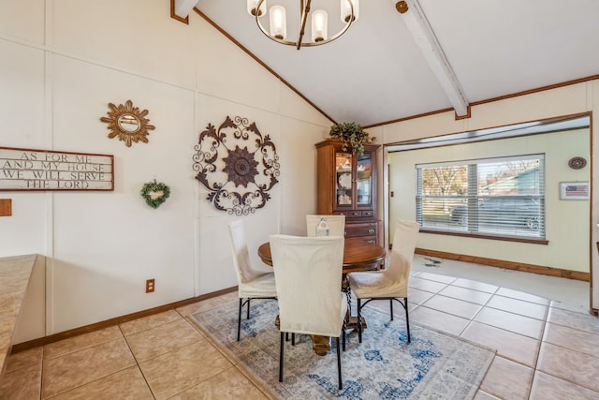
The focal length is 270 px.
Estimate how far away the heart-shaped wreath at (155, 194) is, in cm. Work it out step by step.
Opposite edges: (146, 203), (167, 185)
True size ~ 27.3 cm
Size in the image = sqrt((167 - 146)**2 + (203 - 185)**2) = 28 px
Depth = focal length * true size / size in the image = 270 * 27.3 / 28 = 263.2 cm
